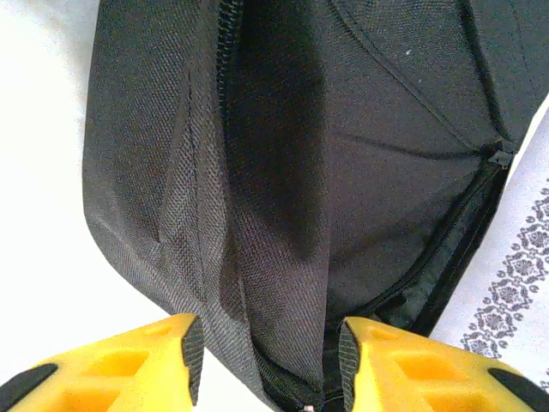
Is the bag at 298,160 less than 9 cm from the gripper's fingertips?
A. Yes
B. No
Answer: A
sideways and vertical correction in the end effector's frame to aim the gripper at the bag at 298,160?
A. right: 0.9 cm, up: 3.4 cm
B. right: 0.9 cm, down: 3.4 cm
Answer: A
